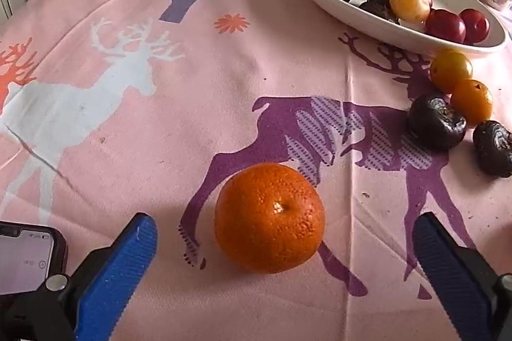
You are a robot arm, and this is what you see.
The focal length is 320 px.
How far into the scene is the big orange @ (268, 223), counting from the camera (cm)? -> I'd say 11.2 centimeters.
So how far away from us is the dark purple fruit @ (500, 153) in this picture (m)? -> Looks like 0.174 meters.
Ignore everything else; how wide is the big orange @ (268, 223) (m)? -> I'd put it at 0.043 meters.
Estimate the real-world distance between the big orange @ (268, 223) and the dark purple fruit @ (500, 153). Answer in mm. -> My estimate is 162 millimeters.
